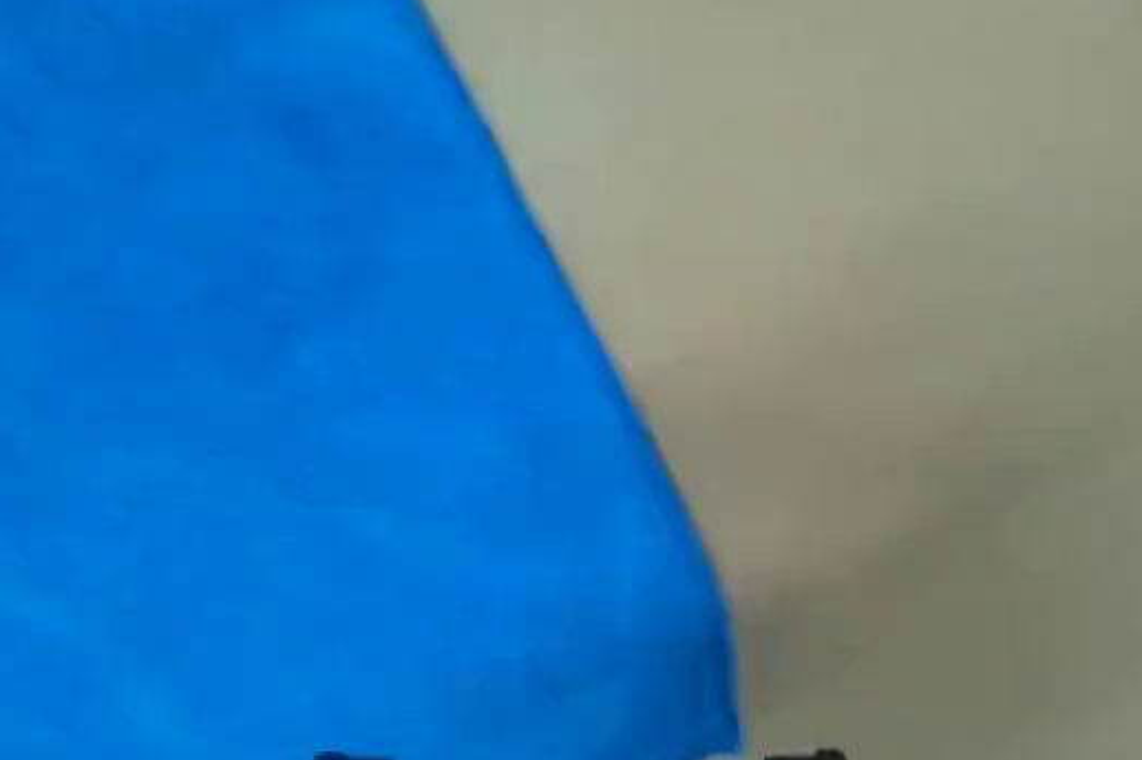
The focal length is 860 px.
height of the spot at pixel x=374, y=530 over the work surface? The spot at pixel x=374, y=530 is 0 millimetres above the work surface.
